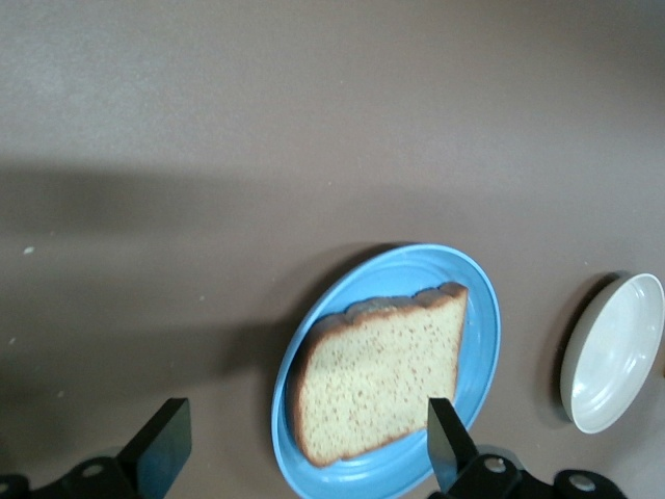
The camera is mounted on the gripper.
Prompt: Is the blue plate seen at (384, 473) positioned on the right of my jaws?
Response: Yes

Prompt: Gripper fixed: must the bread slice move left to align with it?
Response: Yes

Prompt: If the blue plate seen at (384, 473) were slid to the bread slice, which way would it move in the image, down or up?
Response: up

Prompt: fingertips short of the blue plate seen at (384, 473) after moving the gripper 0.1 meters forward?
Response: Yes

